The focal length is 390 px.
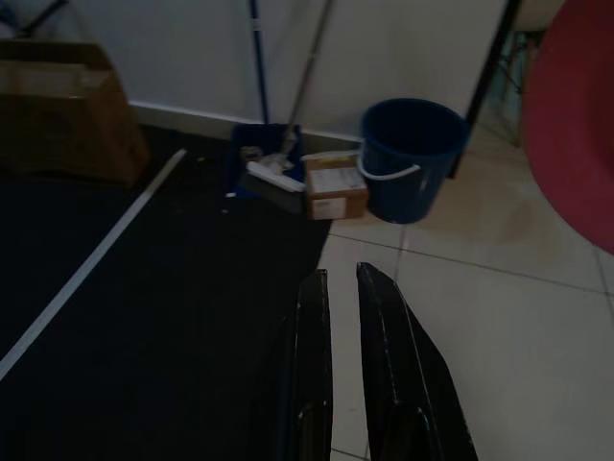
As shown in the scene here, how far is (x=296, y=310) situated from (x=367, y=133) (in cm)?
102.7

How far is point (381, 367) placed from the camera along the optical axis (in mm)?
70

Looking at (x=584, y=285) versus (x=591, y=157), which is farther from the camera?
(x=584, y=285)

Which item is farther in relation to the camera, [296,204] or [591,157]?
[296,204]

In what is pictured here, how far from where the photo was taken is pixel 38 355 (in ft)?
3.013

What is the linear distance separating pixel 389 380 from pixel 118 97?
1.290m

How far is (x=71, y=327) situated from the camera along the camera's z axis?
3.157 ft

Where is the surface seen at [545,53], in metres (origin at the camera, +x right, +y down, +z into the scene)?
(0.181, -0.136, 0.300)

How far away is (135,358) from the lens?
0.915 m

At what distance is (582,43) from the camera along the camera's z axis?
275 mm

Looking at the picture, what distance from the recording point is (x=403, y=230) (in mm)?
1161

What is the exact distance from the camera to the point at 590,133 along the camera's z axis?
0.905 ft

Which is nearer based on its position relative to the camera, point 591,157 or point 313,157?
point 591,157

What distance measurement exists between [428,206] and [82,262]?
3.290 ft

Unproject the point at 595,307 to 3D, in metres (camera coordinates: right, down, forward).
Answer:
(0.727, 0.199, 0.995)

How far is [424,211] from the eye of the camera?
1169 millimetres

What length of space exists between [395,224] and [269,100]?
58.7cm
